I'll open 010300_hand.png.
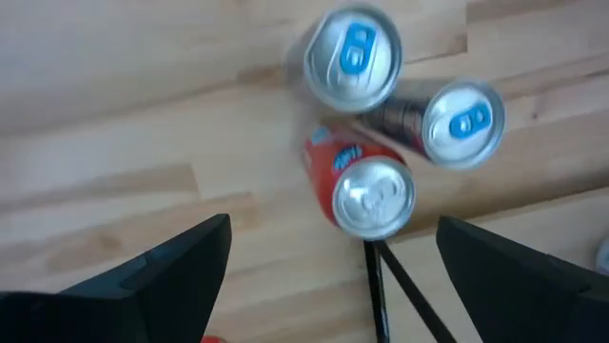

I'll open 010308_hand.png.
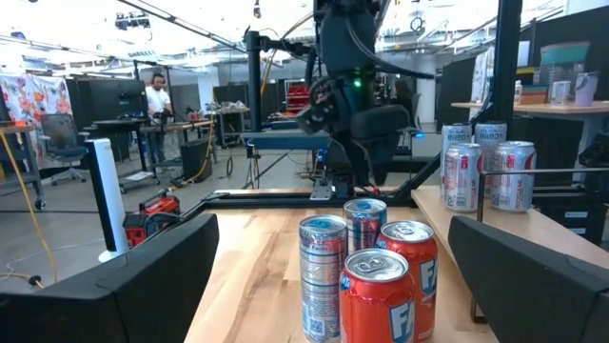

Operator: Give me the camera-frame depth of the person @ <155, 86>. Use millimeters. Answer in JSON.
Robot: {"answer_mm": 4697}
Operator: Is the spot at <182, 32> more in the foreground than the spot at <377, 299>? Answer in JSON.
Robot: {"answer": false}
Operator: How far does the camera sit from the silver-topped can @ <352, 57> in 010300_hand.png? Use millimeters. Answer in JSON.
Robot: {"answer_mm": 155}
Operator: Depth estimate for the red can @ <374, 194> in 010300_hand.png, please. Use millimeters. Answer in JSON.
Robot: {"answer_mm": 190}
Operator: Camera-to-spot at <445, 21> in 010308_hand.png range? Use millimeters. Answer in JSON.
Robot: {"answer_mm": 4495}
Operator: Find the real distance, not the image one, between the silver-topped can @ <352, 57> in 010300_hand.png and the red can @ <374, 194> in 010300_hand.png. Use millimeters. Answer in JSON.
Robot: {"answer_mm": 82}
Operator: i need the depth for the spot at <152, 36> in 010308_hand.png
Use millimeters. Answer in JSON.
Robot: {"answer_mm": 4908}
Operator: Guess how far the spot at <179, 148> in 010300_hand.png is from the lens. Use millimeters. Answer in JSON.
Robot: {"answer_mm": 293}
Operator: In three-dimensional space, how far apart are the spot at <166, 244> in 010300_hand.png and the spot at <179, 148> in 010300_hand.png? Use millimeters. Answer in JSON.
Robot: {"answer_mm": 234}
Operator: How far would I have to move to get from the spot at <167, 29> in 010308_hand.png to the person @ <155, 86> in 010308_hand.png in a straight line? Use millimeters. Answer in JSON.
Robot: {"answer_mm": 1005}
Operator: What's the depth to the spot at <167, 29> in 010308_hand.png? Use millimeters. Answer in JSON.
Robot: {"answer_mm": 4903}
